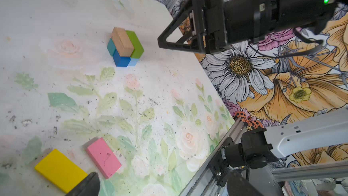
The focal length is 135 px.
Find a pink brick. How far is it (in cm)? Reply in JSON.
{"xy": [103, 157], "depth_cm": 22.9}
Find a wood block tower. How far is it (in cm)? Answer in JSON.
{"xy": [123, 46], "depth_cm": 31.6}
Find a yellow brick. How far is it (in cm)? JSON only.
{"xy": [60, 170], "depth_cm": 18.9}
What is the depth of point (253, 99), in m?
0.646
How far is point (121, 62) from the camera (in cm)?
34.6
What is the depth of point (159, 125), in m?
0.353
